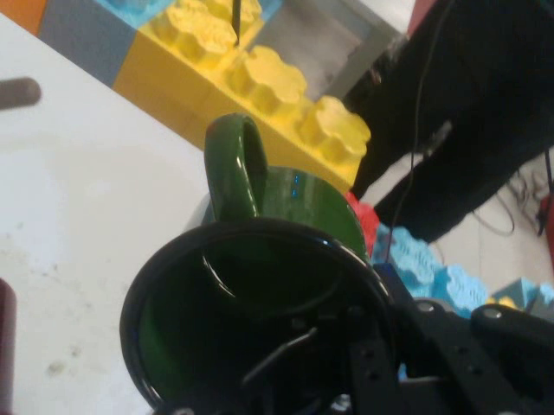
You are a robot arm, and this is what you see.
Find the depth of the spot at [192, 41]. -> 88.1 cm
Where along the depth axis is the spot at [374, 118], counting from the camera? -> 106.4 cm
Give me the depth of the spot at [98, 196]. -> 51.6 cm
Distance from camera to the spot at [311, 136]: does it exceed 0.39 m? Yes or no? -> yes
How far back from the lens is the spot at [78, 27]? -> 89.6 cm
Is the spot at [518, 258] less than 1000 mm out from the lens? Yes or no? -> no
